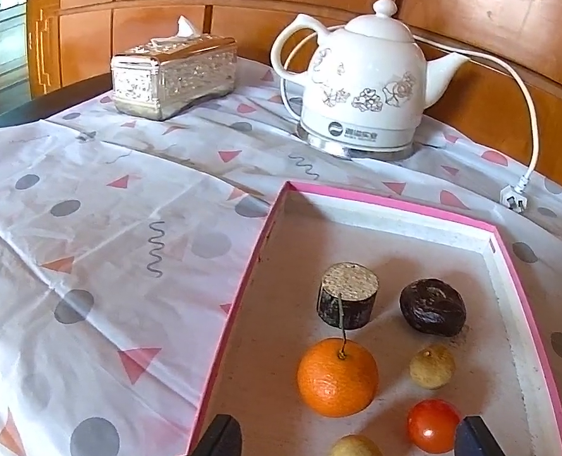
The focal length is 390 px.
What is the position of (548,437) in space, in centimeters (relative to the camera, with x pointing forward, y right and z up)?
(15.2, 14.6, -11.0)

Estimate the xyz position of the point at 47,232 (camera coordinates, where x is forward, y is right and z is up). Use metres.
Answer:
(0.303, -0.209, 0.009)

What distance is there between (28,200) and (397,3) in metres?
0.531

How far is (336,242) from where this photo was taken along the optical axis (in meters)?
0.303

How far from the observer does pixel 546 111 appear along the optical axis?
0.419m

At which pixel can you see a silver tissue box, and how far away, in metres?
(172,72), 0.499 metres

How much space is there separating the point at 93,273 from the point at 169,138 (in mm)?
244

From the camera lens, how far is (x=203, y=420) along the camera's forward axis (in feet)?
0.504

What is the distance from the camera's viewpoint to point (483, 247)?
1.003ft

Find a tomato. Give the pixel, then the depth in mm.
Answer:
[432,424], 156 mm

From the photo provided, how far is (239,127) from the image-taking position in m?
0.494

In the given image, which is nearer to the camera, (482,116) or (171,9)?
(482,116)

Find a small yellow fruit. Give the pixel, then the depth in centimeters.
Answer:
[432, 367], 18.5 centimeters

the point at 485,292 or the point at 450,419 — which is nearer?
the point at 450,419

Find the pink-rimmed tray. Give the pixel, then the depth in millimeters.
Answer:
(537, 357), 191 millimeters

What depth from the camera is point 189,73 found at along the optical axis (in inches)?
20.61

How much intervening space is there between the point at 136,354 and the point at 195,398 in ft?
0.156

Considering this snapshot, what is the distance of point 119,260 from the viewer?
0.276 meters

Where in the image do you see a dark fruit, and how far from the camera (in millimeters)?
(432, 308), 220 millimeters

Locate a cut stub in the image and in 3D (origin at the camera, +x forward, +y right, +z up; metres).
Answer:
(348,295), at (0.219, 0.039, -0.039)

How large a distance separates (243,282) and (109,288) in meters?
0.104

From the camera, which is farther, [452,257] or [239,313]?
[452,257]

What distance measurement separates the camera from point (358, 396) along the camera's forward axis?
0.166 metres
